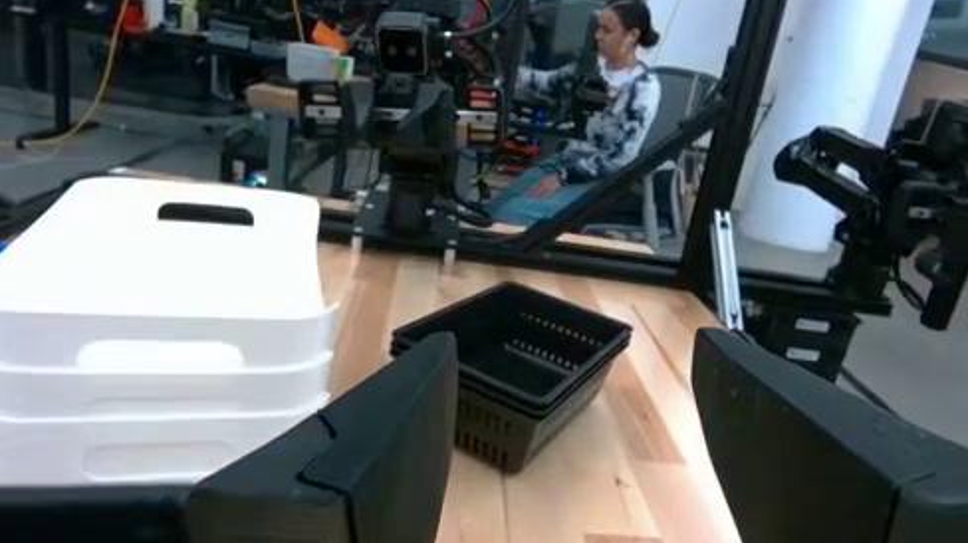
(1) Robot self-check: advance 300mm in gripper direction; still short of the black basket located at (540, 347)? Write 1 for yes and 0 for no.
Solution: 1
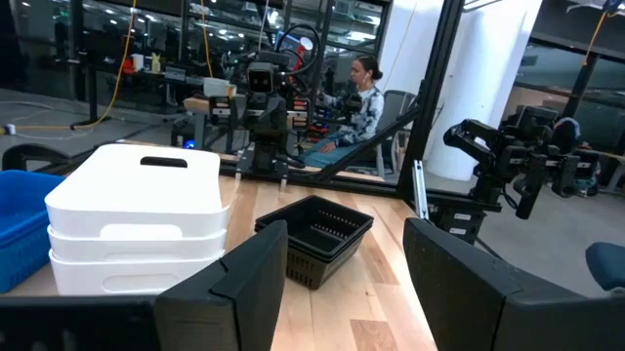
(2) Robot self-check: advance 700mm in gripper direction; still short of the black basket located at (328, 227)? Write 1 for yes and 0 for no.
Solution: 0
